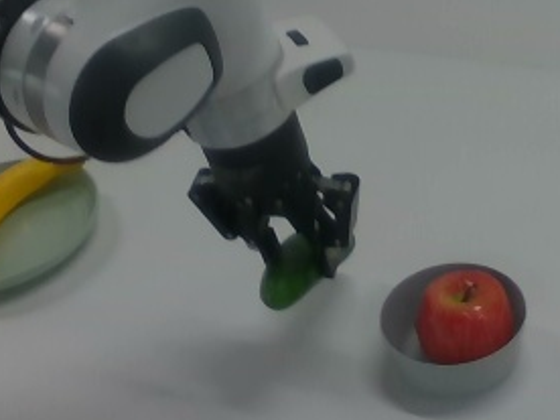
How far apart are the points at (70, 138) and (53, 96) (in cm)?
2.8
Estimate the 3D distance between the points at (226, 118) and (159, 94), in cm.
9.3
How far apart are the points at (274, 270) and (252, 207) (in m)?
0.089
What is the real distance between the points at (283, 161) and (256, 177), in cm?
2.2
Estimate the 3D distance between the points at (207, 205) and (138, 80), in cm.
24.7
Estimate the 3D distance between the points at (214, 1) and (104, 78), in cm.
9.4
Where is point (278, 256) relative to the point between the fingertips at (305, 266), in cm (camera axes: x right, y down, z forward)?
-2.2, -0.8, 0.5
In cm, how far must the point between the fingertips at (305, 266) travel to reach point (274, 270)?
2.5
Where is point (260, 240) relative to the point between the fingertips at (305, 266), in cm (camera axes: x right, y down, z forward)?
-3.5, -2.4, -2.5
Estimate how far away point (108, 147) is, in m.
0.755
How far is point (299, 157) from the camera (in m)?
0.907
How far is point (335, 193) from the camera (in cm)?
92.6
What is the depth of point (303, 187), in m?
0.922
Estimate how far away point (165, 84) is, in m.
0.758
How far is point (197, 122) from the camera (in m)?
0.851
